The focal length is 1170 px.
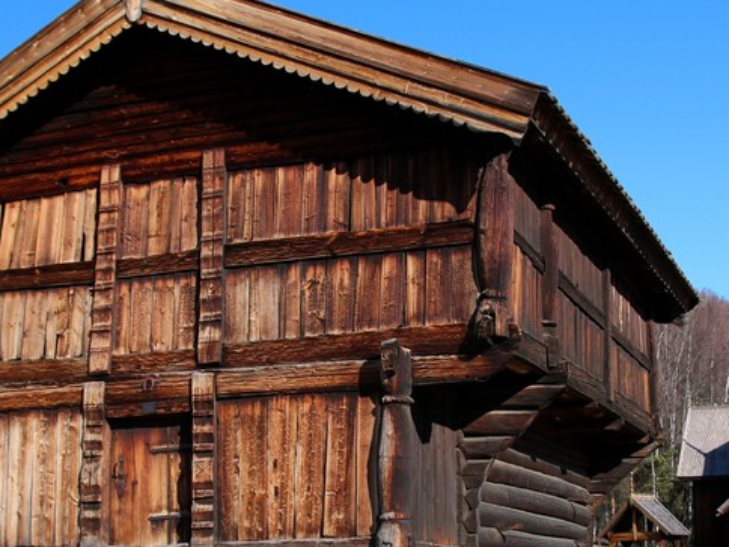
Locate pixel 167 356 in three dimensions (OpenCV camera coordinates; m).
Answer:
(-2.35, 1.00, 14.13)

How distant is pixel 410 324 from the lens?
12.9 m

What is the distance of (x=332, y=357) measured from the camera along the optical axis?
13.2 m

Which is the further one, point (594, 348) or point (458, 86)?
point (594, 348)

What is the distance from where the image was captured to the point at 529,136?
12999 mm

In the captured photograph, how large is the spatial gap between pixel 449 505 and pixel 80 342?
5.05 m

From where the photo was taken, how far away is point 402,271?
516 inches

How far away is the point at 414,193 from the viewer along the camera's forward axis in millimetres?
13289

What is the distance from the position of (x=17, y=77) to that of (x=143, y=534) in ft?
19.6

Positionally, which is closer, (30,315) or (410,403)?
(410,403)

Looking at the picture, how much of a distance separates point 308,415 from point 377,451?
1.07m

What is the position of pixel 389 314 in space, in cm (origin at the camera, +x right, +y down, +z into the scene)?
(28, 46, 1306)

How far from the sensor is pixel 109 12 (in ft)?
48.4

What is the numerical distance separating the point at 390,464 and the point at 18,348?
5.61m

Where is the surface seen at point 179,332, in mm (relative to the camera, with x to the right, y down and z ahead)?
(-2212, 715, 14176)

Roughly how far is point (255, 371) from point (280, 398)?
44cm

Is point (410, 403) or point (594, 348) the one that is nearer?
point (410, 403)

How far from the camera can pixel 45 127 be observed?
51.8 ft

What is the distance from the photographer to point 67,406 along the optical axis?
47.9 ft

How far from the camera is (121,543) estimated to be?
1402 cm

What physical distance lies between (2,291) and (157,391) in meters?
2.95
